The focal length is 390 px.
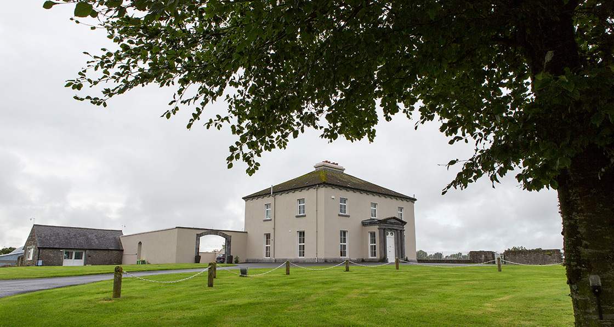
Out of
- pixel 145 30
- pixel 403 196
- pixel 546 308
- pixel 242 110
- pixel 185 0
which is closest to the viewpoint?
pixel 185 0

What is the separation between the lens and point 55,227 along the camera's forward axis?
40031 mm

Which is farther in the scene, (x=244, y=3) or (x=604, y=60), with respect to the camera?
(x=244, y=3)

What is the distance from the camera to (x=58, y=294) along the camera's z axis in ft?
34.4

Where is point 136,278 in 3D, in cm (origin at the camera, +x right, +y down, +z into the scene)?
(-664, 448, 1517)

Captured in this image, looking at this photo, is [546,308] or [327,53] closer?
[327,53]

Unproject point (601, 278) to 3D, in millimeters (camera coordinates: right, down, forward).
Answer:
(3096, 1212, 4105)

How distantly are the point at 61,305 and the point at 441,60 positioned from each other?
9.32 meters

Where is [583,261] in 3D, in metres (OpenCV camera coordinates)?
(3.01, 1.07, 4.26)

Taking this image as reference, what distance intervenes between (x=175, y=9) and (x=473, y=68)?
4682 mm

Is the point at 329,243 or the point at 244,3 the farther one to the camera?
the point at 329,243

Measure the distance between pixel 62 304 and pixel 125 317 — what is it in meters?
2.56

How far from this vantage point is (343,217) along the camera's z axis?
29.9 meters

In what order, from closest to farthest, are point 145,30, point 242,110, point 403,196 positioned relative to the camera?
point 145,30, point 242,110, point 403,196

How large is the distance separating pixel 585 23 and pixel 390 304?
20.8 feet

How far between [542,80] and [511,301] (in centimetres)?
690

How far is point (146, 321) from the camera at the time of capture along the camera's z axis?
23.2 ft

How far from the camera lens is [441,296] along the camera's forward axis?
938cm

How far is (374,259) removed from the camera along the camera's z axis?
2973 cm

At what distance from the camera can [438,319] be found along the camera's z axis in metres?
6.90

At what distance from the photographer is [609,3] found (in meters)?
4.20

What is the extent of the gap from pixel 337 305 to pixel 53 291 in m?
8.68

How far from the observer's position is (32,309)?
8289mm
